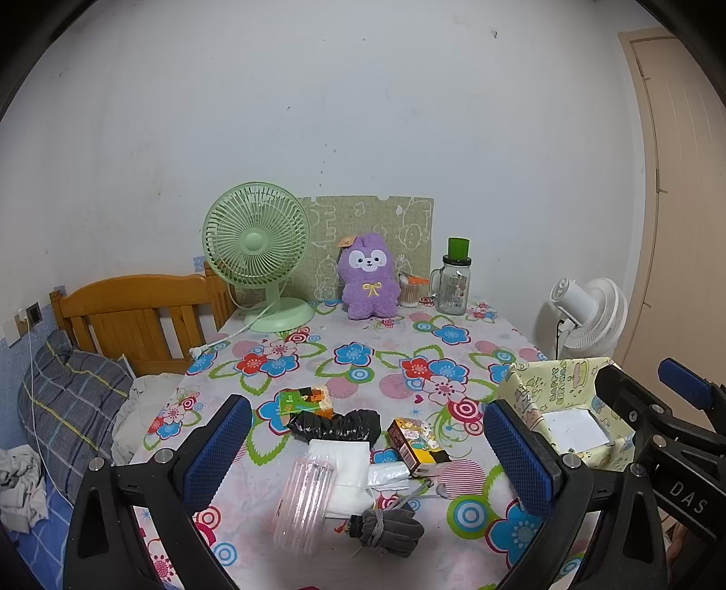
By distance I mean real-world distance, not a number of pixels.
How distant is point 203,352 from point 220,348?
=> approx. 0.040 m
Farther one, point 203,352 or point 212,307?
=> point 212,307
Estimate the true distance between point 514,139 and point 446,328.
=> approx. 0.621 m
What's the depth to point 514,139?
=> approx. 0.629 m
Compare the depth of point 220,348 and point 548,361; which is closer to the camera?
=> point 548,361
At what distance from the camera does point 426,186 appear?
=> approx. 0.683 m
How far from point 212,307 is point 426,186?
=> approx. 0.683 m
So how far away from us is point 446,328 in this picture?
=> approx. 0.615 m
